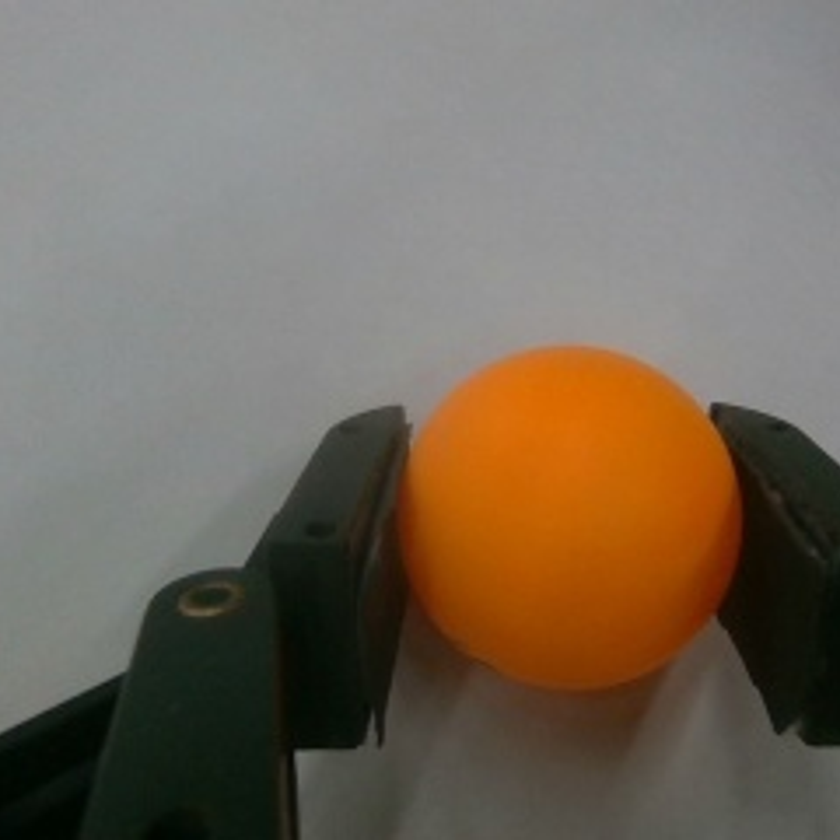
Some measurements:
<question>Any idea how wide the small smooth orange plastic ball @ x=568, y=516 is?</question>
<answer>~3.6 cm</answer>
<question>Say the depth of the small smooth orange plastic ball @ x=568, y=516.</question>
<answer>~7.0 cm</answer>
